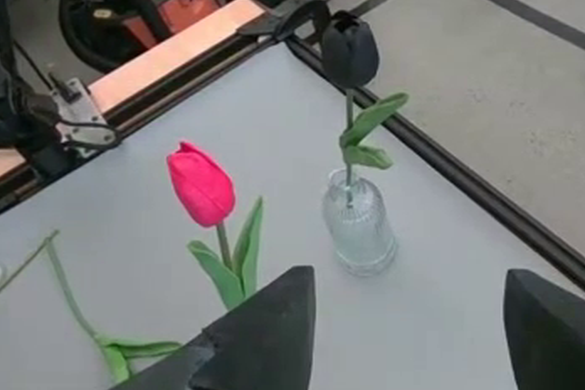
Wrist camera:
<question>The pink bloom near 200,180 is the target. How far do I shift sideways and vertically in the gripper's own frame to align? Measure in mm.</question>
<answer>92 millimeters to the left, 34 millimeters down.</answer>
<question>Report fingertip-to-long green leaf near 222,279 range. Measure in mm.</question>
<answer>214 millimeters.</answer>
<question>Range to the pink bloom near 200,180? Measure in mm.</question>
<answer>274 millimeters.</answer>
